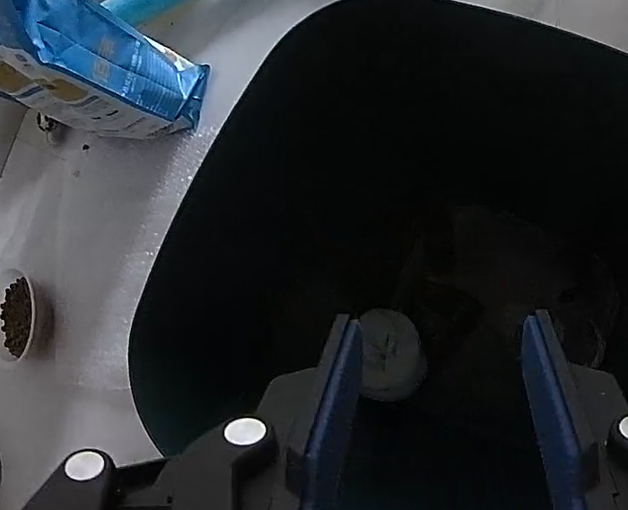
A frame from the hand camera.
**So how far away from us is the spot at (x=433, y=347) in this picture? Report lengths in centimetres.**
42.9 centimetres.

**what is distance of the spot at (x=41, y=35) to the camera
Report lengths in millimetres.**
387 millimetres.

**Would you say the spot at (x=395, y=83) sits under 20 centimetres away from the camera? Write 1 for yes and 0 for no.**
0

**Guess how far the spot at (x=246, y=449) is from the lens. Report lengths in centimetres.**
8.2 centimetres.

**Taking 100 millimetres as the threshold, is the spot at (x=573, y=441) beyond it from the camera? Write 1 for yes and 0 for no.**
0

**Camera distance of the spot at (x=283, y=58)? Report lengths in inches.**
8.8 inches.

